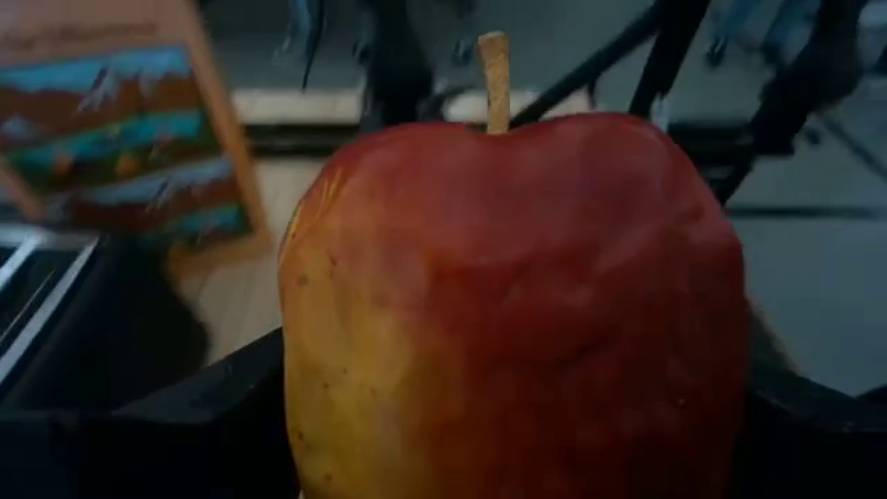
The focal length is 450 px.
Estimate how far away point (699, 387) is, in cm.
6.1
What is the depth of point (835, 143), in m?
2.289
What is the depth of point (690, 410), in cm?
6.1
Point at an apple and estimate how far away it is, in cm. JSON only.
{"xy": [506, 312], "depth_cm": 5.8}
